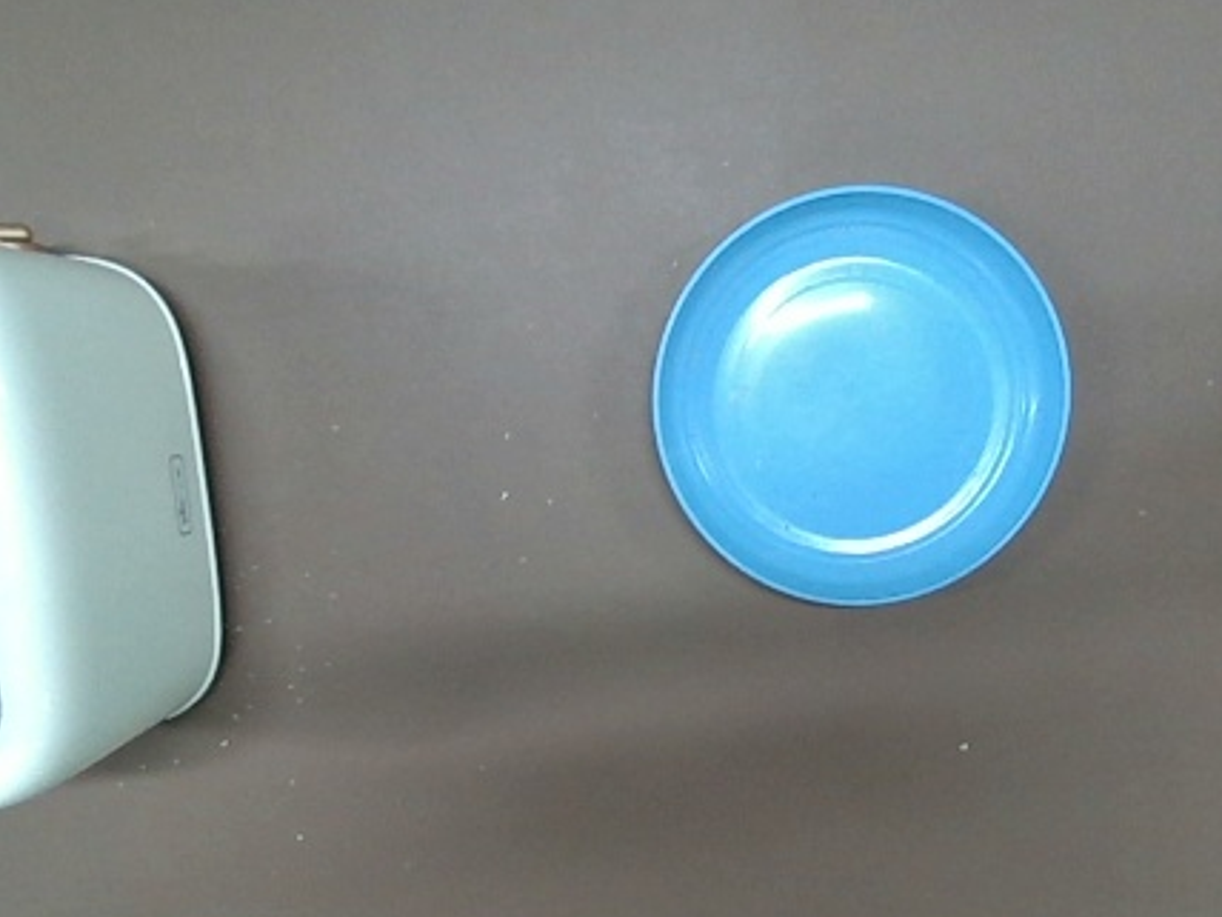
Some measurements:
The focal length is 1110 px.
narrower than 8cm, the blue plate? Answer in JSON.
Answer:
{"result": false}
